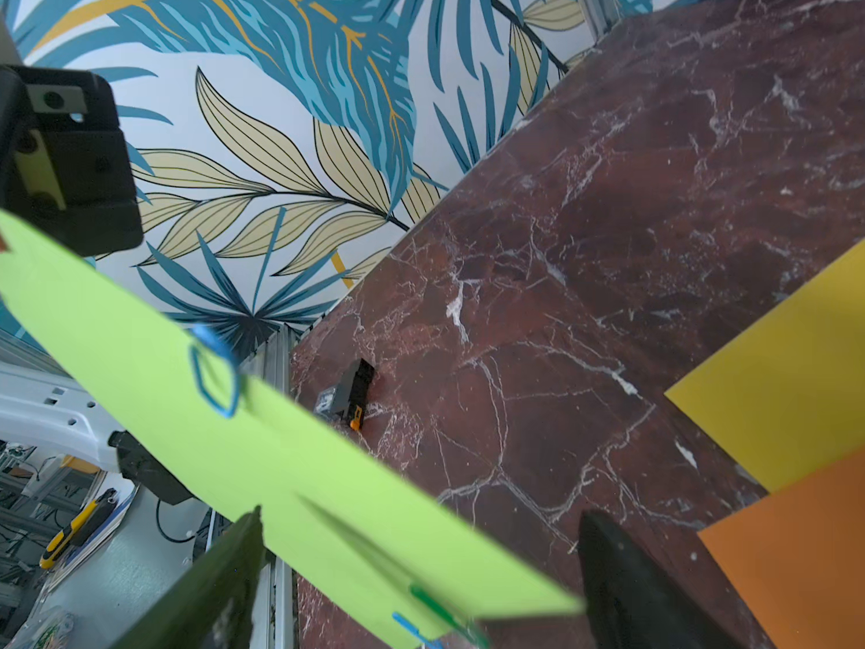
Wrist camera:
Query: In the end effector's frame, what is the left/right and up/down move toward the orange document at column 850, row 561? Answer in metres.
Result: 0.175 m right, 0.069 m down
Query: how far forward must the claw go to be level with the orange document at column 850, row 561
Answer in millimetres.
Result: 38 mm
